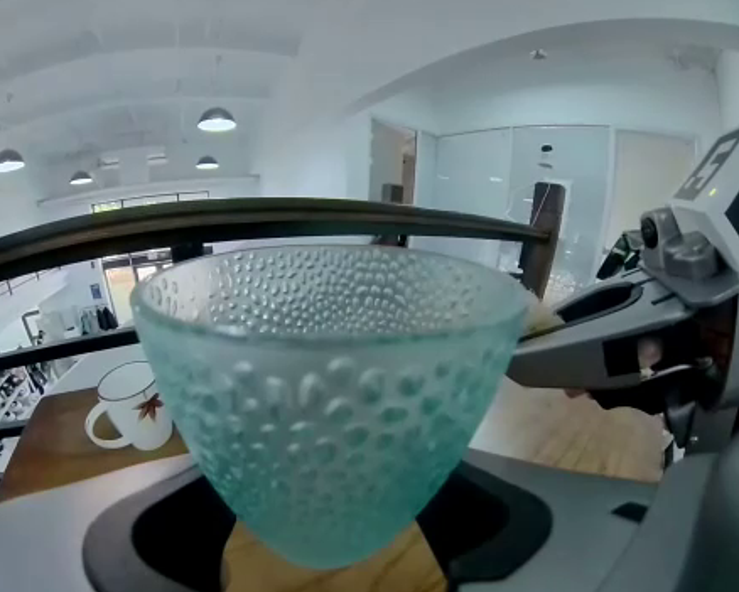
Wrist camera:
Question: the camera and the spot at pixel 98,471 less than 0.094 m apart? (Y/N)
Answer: N.

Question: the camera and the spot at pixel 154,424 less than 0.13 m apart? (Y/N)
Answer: N.

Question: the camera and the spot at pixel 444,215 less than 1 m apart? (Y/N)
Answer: Y.

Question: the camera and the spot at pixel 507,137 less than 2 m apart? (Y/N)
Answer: N.

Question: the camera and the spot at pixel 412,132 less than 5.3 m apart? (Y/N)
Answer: Y.

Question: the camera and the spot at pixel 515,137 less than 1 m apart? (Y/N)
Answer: N.

